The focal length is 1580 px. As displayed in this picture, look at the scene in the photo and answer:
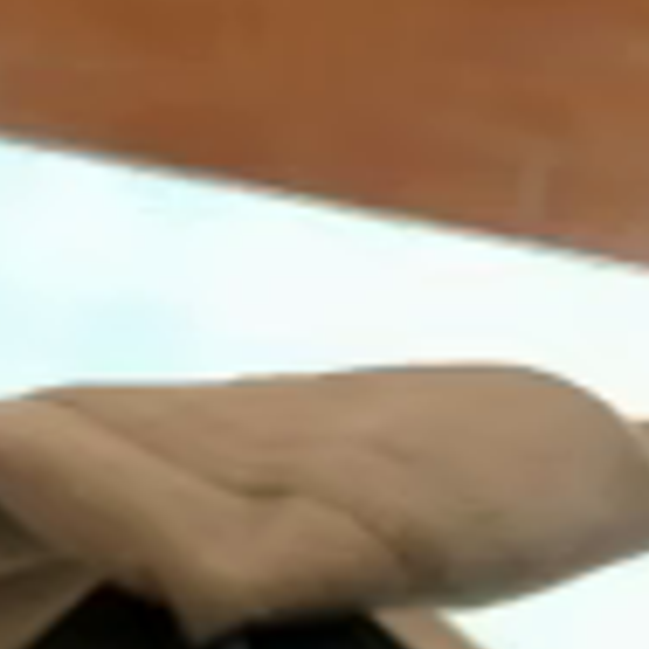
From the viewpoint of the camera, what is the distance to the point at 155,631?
16.1cm

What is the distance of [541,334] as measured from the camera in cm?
64.1

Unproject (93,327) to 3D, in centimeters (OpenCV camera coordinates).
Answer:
(-9.2, 0.1, 62.7)

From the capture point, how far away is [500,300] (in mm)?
646

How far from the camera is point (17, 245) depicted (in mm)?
641

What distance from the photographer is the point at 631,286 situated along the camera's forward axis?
2.137ft

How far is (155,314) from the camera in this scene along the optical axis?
63.1 centimetres

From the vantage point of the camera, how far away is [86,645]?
0.157m

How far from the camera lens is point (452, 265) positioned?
2.132 ft

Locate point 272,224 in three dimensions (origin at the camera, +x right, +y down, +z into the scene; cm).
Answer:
(-2.1, -4.1, 65.2)

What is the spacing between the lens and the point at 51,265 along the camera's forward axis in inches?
25.11

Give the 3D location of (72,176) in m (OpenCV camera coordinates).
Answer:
(-0.105, -0.062, 0.655)
